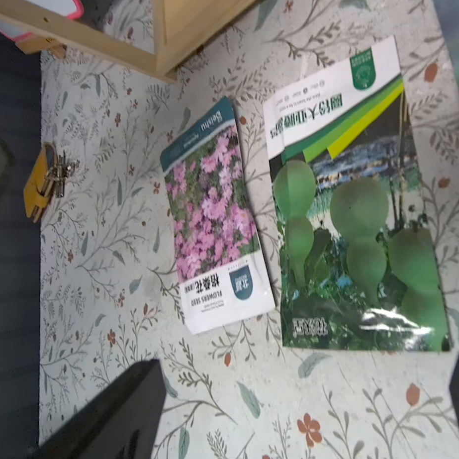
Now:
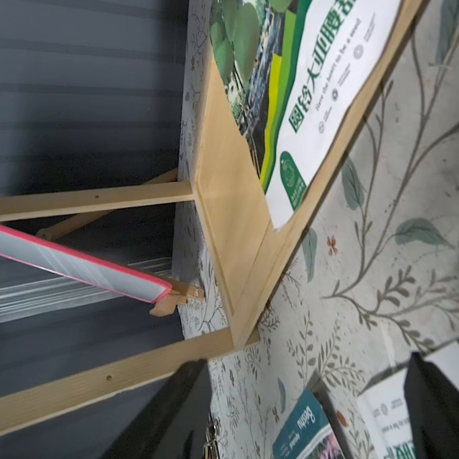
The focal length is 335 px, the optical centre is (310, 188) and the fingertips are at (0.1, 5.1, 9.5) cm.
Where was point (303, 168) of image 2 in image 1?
out of view
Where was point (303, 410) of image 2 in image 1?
[211, 115]
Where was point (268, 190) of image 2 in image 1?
out of view
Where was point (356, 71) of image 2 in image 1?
out of view
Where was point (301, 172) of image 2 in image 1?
out of view
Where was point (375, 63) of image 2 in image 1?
out of view
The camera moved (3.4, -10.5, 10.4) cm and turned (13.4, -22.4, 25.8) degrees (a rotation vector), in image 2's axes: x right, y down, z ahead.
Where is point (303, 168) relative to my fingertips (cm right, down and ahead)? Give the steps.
Match in image 1: out of view, so can't triangulate
Depth by eye ≈ 14.7 cm
Right of the camera = (x - centre x) × depth / focal length = (303 - 310) × 14.7 / 335 = -0.3 cm
Down from the camera = (y - centre y) × depth / focal length = (168 - 188) × 14.7 / 335 = -0.9 cm
Offset = (right, down, depth) - fingertips = (-0.3, -0.9, 14.7) - (0.1, 5.1, 9.5) = (-0.4, -6.0, 5.2) cm
Would the fingertips close on that exact spot? no
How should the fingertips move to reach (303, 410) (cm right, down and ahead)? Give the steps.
Match in image 1: (211, 115)
Lens distortion: small, but non-square pixels can throw off triangulation
Depth by eye ≈ 21.7 cm
Right of the camera ≈ -0.5 cm
Down from the camera ≈ 13.4 cm
Offset = (right, down, depth) - fingertips = (-0.5, 13.4, 21.7) - (0.1, 5.1, 9.5) = (-0.6, 8.3, 12.2) cm
Would the fingertips close on that exact spot? no
